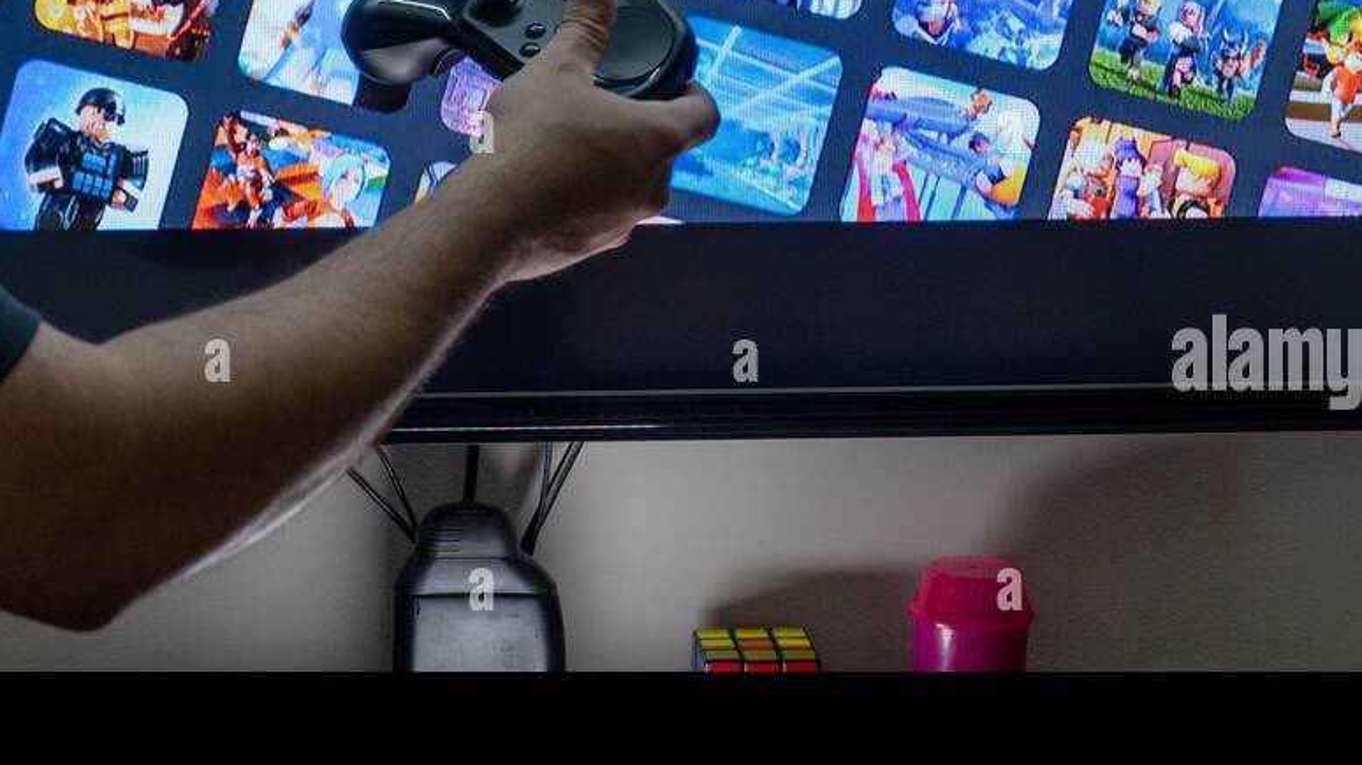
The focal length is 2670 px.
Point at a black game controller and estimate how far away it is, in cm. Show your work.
Location: (509, 21)
Edge pixels: (344, 21), (681, 21)
Span in the image = 681 − 344 = 337 px
Real span ≈ 15.3 cm
Depth = focal length × real span / span in the image = 2670 × 15.3 / 337 = 121.2 cm
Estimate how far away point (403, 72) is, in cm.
121.0
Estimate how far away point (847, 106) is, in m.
1.225
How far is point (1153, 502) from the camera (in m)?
1.285
